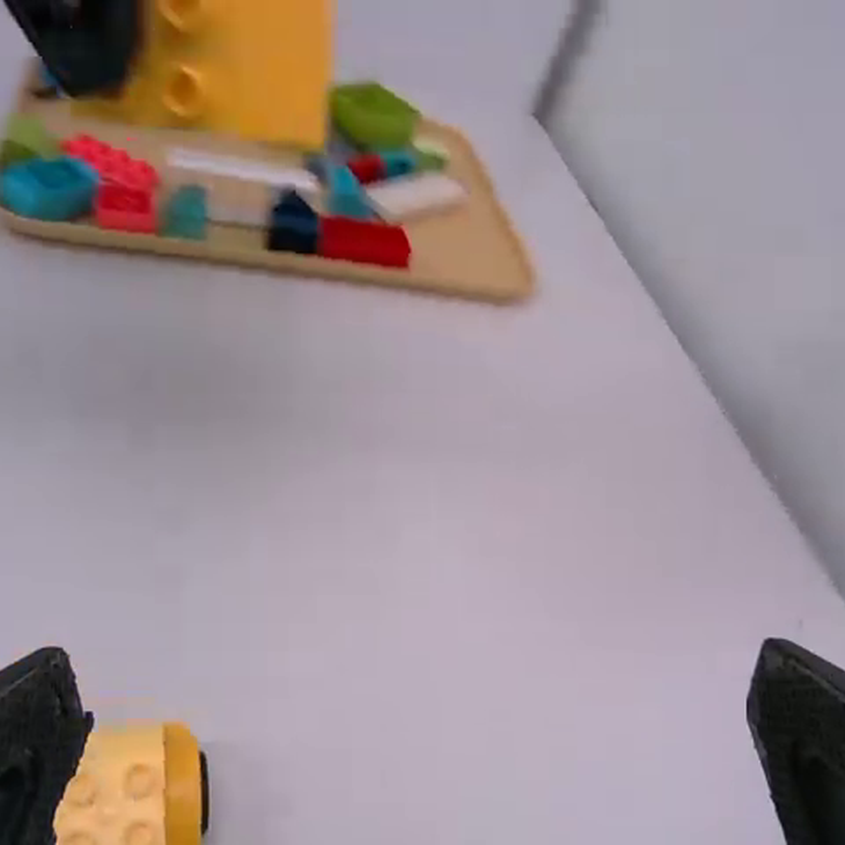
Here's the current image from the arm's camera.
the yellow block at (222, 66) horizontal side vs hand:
Left
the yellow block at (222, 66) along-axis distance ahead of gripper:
8.8 cm
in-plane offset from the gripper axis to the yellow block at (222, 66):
Left 3.9 cm, up 7.9 cm
